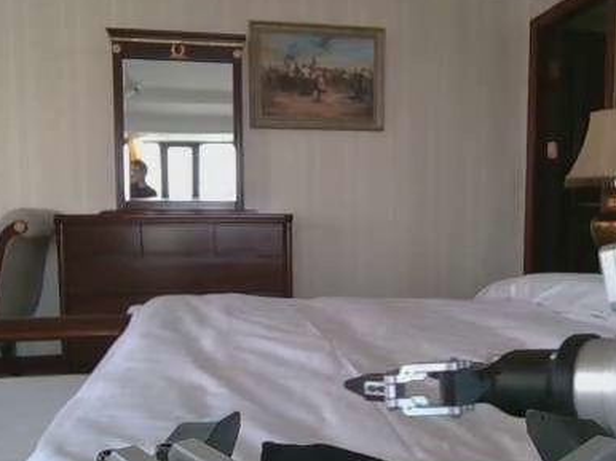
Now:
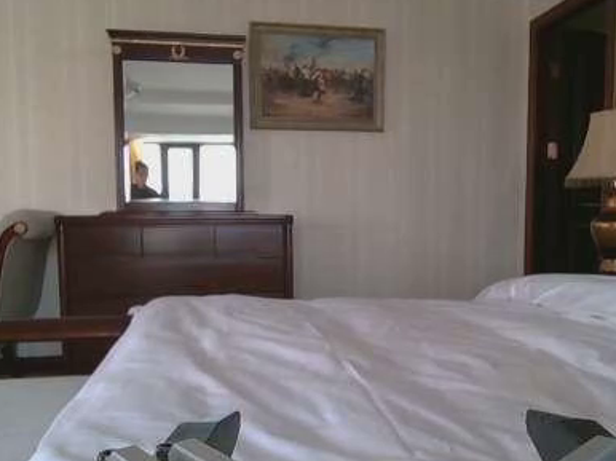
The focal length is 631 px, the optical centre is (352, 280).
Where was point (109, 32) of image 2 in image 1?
[109, 31]
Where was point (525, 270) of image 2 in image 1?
[525, 269]
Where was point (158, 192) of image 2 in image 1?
[158, 191]
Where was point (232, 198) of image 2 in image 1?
[231, 197]
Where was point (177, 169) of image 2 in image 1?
[177, 168]
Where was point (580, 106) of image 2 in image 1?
[580, 105]
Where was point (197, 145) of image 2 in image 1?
[196, 144]
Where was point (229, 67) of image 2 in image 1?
[228, 66]
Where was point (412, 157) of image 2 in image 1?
[412, 156]
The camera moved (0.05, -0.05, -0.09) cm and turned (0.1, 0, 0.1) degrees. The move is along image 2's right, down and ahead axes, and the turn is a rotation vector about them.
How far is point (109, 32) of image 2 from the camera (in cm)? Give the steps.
In image 1: (109, 31)
Lens distortion: small
Without the rotation = (109, 31) rotated by (-0.1, 0, -0.1) degrees = (109, 33)
Shift in y = 33 - 32 = 1 px, too small to triangulate
Depth by eye ≈ 339.6 cm
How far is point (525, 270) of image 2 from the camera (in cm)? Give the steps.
In image 1: (525, 269)
Lens distortion: small
Without the rotation = (525, 269) rotated by (-0.1, 0, -0.1) degrees = (525, 270)
Shift in x = 525 - 525 = 0 px, too small to triangulate
Depth by eye ≈ 405.8 cm
